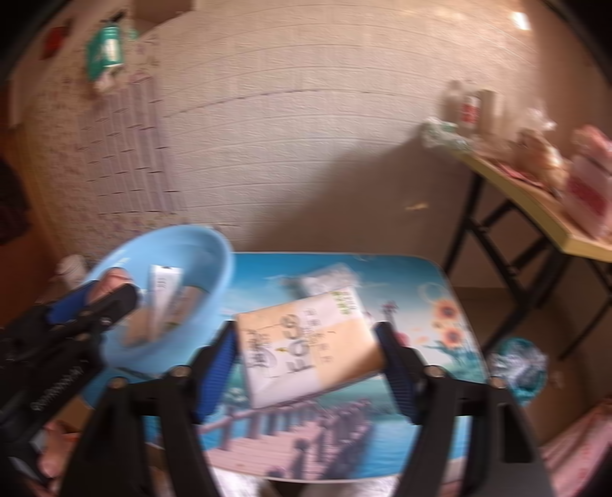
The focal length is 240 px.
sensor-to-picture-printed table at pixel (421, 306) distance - 323 mm
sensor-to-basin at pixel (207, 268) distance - 336 mm
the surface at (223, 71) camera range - 519 mm
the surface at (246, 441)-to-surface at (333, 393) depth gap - 46 mm
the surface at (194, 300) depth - 281 mm
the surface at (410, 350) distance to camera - 88 mm
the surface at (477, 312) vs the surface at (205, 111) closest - the surface at (205, 111)
